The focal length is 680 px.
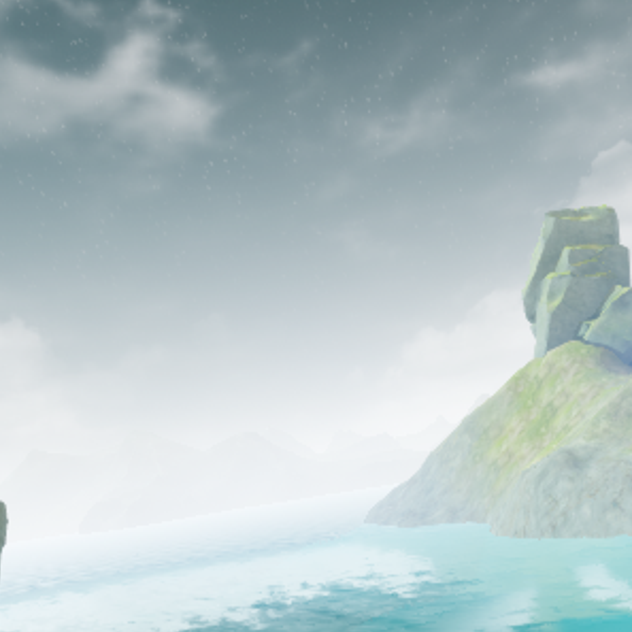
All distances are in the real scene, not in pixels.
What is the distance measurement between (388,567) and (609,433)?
781 inches

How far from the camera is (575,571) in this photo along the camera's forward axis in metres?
32.3

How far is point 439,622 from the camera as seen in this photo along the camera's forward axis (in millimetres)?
38335

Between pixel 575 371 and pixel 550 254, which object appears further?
pixel 550 254

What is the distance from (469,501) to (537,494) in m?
17.0

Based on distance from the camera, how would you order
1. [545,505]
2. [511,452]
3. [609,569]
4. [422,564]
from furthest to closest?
[511,452]
[422,564]
[545,505]
[609,569]

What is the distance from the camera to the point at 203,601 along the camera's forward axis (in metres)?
59.9

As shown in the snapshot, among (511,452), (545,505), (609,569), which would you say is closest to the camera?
(609,569)

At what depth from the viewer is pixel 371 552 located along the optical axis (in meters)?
54.2

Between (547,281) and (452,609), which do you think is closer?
(452,609)

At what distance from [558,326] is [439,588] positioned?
87.4 feet

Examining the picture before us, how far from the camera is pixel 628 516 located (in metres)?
32.5

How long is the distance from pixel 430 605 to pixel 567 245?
127 feet

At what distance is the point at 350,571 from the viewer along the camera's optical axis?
53.6m

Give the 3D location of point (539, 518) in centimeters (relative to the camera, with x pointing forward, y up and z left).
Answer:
(3659, -1025, -1128)

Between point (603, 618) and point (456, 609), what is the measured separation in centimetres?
1189

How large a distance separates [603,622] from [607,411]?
16.0m

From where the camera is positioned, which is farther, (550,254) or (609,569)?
(550,254)

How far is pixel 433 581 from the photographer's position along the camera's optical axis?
47.9 m

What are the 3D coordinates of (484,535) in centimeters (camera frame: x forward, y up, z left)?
(4721, -1442, -1095)

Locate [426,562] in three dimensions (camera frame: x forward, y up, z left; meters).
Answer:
(49.94, -17.27, -7.58)

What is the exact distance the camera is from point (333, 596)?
51.6m

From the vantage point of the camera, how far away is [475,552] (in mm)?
47105
